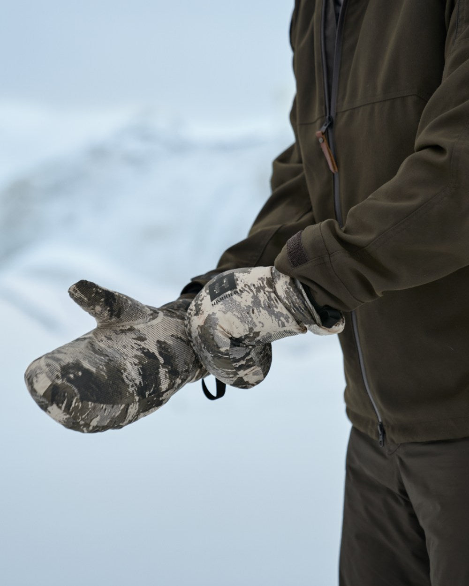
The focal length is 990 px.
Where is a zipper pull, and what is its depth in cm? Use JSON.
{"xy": [326, 144], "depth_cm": 128.8}
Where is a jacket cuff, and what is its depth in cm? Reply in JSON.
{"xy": [315, 269], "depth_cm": 108.2}
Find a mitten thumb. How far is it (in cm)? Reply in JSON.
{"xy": [107, 304], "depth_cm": 114.9}
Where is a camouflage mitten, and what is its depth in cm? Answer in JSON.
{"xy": [114, 363], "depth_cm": 112.4}
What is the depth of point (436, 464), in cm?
120.9
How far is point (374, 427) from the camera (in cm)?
131.1
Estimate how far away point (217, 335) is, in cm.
112.5
